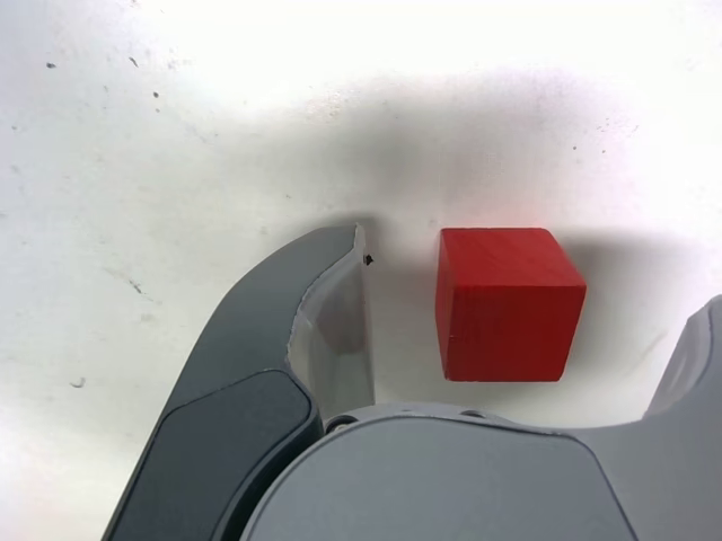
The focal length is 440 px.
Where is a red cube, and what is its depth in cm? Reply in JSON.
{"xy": [510, 287], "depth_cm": 13.2}
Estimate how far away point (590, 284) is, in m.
0.17
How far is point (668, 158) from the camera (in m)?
0.15
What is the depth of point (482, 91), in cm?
13.9
